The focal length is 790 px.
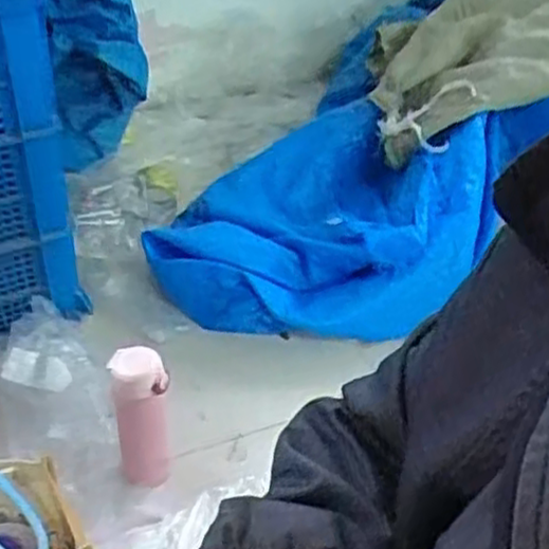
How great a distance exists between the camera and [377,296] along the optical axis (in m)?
1.24

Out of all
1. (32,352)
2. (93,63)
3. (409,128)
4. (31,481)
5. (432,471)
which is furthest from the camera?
(409,128)

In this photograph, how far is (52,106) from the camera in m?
1.25

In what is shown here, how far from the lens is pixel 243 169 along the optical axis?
150.7 cm

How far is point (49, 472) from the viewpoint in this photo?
2.683ft

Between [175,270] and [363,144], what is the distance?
0.43 metres

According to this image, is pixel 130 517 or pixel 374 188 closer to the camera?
pixel 130 517

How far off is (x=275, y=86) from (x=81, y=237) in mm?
708

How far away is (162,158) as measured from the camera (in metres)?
1.66

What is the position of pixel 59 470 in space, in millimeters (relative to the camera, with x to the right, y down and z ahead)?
(-280, 255, 1008)

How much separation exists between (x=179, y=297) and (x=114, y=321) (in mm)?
120

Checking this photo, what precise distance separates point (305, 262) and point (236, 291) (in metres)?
0.12

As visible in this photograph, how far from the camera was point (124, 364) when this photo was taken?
36.75 inches

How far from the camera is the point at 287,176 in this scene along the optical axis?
145.2 centimetres

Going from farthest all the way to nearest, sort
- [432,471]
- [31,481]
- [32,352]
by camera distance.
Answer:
[32,352]
[31,481]
[432,471]

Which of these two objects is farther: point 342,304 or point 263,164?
point 263,164

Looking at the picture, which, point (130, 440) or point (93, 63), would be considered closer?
point (130, 440)

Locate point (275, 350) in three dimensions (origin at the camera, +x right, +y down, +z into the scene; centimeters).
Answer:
(0.2, 12.2, 124.9)

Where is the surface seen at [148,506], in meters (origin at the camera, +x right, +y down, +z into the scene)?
(-0.166, 0.305, 1.012)

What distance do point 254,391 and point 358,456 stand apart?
33.54 inches

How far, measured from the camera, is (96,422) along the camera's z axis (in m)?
1.09

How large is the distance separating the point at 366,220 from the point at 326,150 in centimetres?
20.5

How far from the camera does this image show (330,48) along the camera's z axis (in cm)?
188.8
